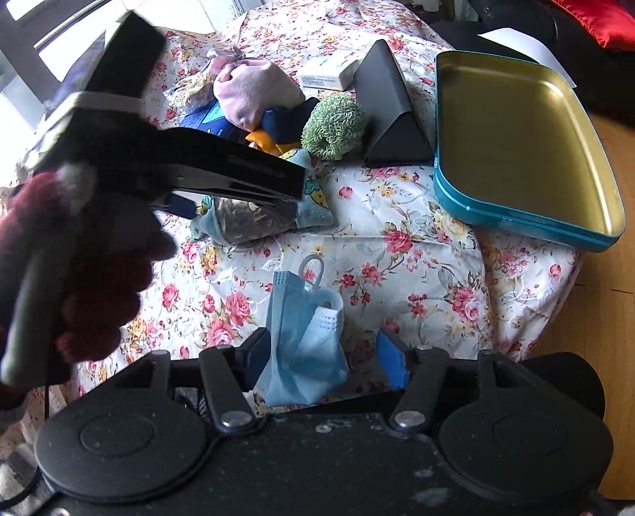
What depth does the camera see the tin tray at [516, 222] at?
19.9 centimeters
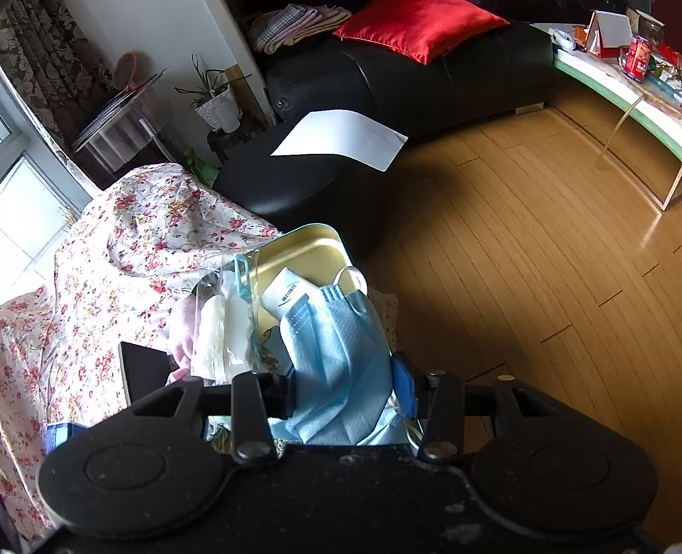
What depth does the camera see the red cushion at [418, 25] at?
68.1 centimeters
